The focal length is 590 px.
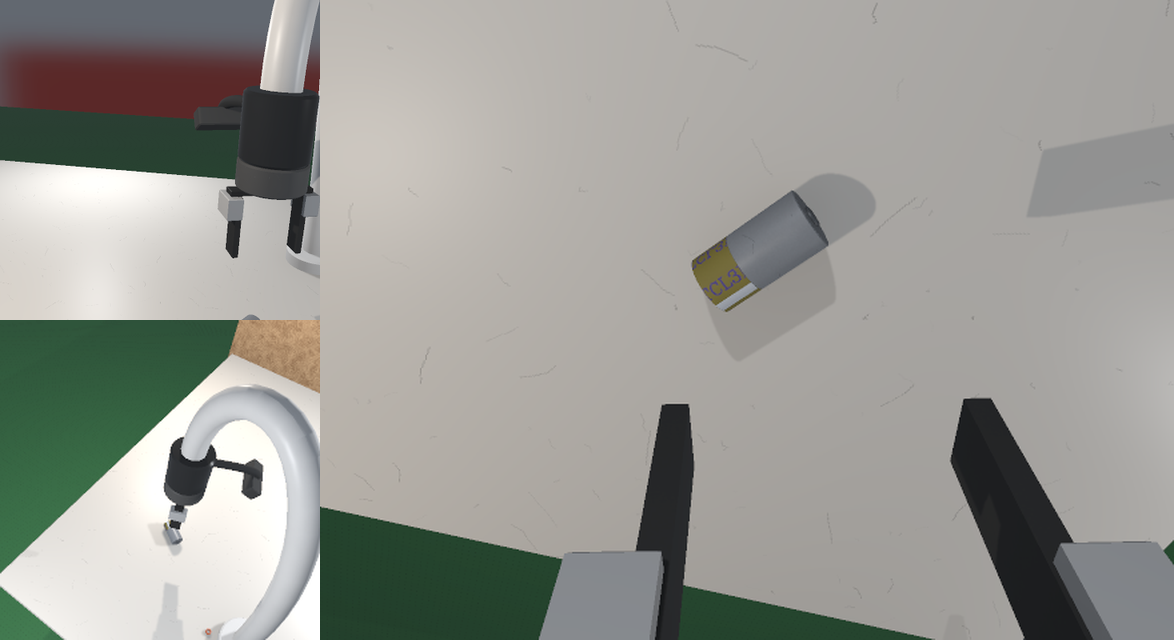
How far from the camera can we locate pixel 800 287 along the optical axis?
0.26m

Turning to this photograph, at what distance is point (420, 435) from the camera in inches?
11.92

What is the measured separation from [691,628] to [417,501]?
1.26 m

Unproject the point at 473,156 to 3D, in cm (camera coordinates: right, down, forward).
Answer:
(-10.7, -6.4, 23.2)

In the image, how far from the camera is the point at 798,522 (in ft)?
1.11

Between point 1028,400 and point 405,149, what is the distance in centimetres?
30.0

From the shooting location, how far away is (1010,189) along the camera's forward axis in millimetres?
241

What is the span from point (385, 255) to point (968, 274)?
0.823 feet

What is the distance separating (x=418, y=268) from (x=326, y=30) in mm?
93

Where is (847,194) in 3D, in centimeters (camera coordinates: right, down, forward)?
(4.1, -5.1, 24.1)

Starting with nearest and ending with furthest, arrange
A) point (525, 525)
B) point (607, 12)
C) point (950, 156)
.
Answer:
point (607, 12)
point (950, 156)
point (525, 525)

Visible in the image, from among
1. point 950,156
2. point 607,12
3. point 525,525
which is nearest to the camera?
point 607,12

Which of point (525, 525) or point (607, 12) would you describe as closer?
point (607, 12)

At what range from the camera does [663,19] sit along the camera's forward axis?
0.21 m

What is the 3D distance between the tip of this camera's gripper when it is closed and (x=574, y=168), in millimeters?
151

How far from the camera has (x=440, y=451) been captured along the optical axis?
1.012 ft

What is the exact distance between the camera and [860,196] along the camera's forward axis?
0.793ft

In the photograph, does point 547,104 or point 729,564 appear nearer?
point 547,104

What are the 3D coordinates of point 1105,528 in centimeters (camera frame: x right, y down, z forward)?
(20.7, 12.1, 34.3)

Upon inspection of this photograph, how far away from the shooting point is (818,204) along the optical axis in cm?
24.3

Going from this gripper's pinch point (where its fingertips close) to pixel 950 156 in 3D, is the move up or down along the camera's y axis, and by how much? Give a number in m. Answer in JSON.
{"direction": "up", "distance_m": 0.092}

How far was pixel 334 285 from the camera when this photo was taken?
259 mm

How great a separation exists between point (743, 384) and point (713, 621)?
4.298 ft

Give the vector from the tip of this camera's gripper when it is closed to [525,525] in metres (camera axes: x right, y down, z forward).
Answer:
(-0.145, 0.089, 0.187)

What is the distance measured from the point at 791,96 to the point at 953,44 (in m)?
0.06
